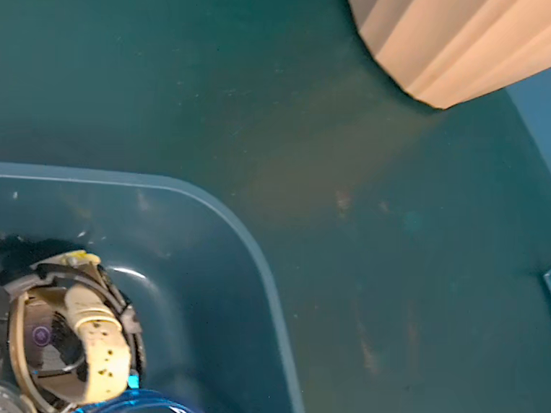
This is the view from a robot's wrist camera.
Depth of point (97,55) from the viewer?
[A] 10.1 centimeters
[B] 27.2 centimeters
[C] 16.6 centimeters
[B]
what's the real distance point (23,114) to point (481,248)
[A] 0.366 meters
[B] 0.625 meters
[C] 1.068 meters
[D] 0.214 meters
[A]
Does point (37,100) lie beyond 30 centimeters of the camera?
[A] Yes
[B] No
[B]
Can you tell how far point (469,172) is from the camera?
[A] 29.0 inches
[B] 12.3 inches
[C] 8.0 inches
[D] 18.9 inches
[D]
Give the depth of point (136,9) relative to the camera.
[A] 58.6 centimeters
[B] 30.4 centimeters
[B]
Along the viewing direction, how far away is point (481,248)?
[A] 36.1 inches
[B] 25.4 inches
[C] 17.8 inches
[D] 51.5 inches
[C]
